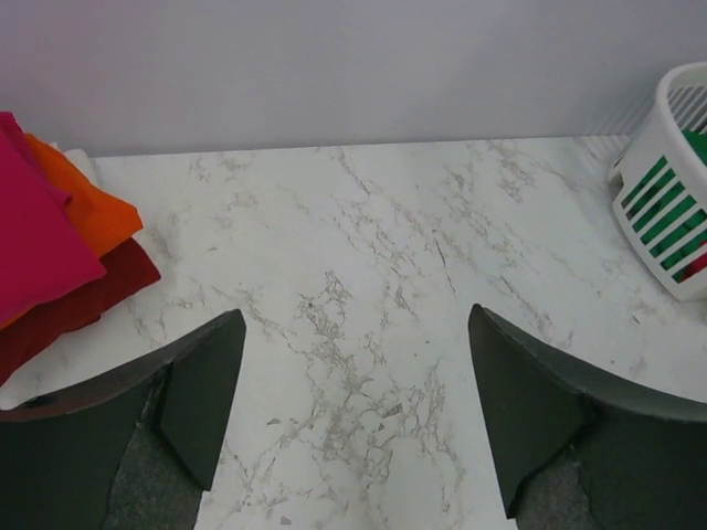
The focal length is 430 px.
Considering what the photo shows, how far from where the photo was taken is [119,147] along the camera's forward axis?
0.599m

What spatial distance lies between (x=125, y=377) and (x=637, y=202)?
2.262ft

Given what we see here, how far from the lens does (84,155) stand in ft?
1.862

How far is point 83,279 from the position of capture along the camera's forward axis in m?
0.360

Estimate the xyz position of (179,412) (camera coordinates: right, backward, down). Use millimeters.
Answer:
(-41, -97, 33)

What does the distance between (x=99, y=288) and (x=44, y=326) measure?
56 millimetres

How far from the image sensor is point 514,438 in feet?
0.349

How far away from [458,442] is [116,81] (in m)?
0.575

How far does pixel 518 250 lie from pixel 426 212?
13.8 centimetres

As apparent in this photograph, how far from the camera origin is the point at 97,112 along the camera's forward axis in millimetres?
545

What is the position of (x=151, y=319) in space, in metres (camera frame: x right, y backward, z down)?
(-0.235, -0.487, 0.060)

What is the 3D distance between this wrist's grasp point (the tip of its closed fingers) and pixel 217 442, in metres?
0.057

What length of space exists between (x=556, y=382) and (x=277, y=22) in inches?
20.66

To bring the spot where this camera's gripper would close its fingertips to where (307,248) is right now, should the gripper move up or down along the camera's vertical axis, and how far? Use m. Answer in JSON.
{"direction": "up", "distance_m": 0.042}

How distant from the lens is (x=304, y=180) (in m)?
0.623

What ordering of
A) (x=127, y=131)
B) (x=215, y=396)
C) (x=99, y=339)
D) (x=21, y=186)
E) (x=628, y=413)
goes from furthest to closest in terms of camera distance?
1. (x=127, y=131)
2. (x=99, y=339)
3. (x=21, y=186)
4. (x=215, y=396)
5. (x=628, y=413)

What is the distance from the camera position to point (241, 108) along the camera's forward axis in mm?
582

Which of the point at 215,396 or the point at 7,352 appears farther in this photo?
the point at 7,352

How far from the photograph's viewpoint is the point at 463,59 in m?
0.579

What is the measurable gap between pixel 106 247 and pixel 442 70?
18.48 inches

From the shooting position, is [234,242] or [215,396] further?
[234,242]

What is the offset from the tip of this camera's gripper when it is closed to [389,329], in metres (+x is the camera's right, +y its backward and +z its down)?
(0.037, -0.368, 0.056)

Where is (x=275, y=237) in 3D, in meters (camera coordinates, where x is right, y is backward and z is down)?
(-0.110, -0.566, -0.038)

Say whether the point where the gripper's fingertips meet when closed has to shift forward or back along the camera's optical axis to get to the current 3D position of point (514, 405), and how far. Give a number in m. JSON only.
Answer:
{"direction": "back", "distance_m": 0.043}

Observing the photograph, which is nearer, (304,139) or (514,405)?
(514,405)

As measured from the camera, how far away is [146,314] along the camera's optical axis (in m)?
0.490

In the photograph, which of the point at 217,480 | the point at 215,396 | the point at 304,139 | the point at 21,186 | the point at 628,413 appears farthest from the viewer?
the point at 304,139
